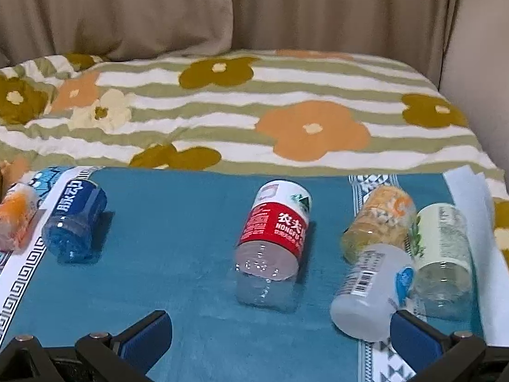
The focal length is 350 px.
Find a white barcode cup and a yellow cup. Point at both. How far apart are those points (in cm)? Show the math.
White barcode cup: at (370, 292), depth ≈ 27.0 cm
Yellow cup: at (379, 221), depth ≈ 32.5 cm
Offset in the image plane ≈ 6.4 cm
Depth offset = 32.5 − 27.0 = 5.5 cm
Distance = √(offset in the image plane² + depth offset²) = √(6.4² + 5.5²) = 8.4 cm
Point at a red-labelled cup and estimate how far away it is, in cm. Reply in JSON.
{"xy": [275, 244], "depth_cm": 30.5}
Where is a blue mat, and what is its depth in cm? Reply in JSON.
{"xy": [181, 249], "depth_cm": 37.8}
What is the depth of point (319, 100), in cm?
93.5
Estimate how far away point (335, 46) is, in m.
1.30
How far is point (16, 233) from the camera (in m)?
0.36
